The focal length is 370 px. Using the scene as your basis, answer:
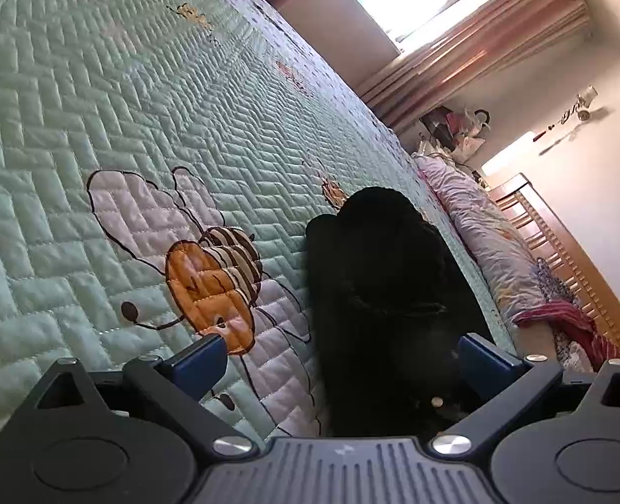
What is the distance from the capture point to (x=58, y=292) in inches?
5.04

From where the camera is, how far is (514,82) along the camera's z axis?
2.621 m

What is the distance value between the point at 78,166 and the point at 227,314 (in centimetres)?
12.1

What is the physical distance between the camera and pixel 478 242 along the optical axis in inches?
60.38

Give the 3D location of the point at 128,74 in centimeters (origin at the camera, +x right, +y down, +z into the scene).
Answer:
(-15.5, -14.6, 26.2)

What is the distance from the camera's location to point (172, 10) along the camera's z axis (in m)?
0.422

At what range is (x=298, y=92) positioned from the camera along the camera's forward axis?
2.376 ft

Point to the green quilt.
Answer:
(88,77)

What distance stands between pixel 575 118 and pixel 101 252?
3.014m

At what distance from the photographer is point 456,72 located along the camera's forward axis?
98.32 inches

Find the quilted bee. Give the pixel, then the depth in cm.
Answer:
(213,283), 21.3 cm

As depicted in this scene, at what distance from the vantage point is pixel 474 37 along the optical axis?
7.546 ft

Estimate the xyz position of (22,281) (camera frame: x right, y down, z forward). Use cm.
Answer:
(-11.5, 1.2, 11.6)

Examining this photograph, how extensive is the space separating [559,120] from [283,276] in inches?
112.78

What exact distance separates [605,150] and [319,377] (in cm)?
268.9

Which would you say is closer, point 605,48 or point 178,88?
point 178,88

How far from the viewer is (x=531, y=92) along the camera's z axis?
2.560 meters

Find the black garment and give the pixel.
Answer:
(378, 303)

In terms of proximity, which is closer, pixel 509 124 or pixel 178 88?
pixel 178 88

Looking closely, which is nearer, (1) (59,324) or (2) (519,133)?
(1) (59,324)
